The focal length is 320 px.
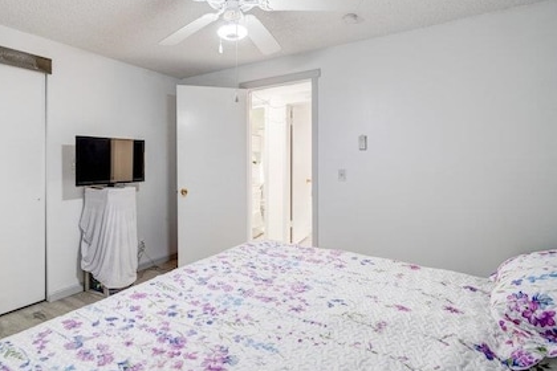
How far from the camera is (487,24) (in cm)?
239

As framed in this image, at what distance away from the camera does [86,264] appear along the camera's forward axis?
9.32 feet

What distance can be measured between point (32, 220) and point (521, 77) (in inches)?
153

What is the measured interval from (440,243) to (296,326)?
5.99ft

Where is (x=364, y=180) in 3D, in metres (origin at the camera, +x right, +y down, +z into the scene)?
(0.73, -0.06, 2.93)

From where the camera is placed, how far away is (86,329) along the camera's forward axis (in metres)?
1.16

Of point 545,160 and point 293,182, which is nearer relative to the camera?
point 545,160

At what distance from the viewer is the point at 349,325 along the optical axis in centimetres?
133

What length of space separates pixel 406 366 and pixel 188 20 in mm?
2358

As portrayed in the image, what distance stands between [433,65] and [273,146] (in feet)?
7.33

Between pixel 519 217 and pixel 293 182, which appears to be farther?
pixel 293 182

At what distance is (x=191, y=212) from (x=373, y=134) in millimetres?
1955

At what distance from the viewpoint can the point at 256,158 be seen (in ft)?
15.5

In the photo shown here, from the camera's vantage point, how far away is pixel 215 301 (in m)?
1.46

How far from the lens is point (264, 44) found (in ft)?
6.50

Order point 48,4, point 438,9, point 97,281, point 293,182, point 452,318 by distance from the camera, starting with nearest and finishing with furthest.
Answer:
point 452,318 → point 48,4 → point 438,9 → point 97,281 → point 293,182

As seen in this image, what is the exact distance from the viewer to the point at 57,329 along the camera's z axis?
1140 mm

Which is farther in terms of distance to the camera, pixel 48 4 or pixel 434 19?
pixel 434 19

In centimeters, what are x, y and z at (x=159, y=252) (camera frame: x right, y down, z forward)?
(-146, 80, 377)

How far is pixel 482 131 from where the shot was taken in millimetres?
2489

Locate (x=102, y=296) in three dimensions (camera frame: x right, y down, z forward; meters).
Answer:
(-1.65, 1.02, 2.86)

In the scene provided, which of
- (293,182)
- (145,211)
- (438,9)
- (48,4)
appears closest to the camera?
(48,4)

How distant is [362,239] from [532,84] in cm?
165
